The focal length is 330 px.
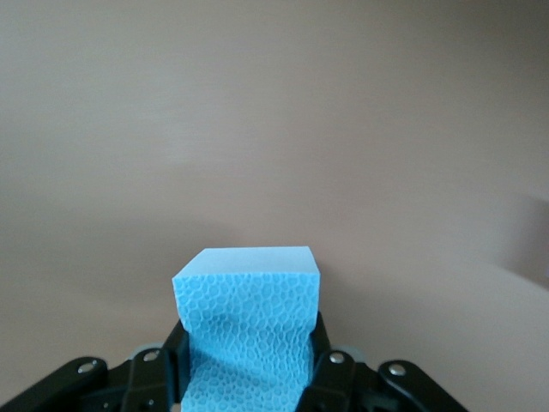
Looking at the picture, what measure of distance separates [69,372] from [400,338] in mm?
229

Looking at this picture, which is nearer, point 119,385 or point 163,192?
point 119,385

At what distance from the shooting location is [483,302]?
26.2 cm

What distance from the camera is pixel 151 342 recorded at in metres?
0.246

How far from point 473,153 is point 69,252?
1.038 feet

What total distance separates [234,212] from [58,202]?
12.8 cm

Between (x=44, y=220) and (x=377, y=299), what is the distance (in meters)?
0.255

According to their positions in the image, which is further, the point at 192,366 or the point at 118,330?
the point at 118,330

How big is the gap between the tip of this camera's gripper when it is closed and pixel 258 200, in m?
0.107

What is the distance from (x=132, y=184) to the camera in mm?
243

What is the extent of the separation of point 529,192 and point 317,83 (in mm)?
190

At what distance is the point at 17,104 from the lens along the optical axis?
0.776ft

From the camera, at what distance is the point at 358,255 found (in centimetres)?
25.5

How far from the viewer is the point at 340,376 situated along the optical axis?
0.105 metres

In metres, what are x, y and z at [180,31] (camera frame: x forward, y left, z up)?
(0.243, 0.071, 0.130)

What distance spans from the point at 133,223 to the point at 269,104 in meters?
0.134

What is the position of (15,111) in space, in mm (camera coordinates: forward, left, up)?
(236, 188, 69)

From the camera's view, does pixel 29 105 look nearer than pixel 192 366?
No

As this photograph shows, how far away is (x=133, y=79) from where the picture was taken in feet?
0.793

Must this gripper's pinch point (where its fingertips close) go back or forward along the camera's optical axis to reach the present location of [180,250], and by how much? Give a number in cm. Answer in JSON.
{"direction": "forward", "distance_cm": 8.3}

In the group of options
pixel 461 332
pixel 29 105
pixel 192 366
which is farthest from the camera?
pixel 461 332

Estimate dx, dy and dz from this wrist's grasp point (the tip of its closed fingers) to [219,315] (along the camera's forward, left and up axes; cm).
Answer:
(-2.9, 1.3, 1.6)

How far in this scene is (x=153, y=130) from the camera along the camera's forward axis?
24.3cm

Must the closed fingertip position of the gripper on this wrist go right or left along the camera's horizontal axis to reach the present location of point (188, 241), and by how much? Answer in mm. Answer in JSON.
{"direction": "left", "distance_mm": 55}

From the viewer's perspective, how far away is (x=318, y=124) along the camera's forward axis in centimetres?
25.1

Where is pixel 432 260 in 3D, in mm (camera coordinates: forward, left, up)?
(259, -122, -42)

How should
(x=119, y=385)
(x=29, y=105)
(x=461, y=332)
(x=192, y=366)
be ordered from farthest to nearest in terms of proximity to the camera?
1. (x=461, y=332)
2. (x=29, y=105)
3. (x=192, y=366)
4. (x=119, y=385)
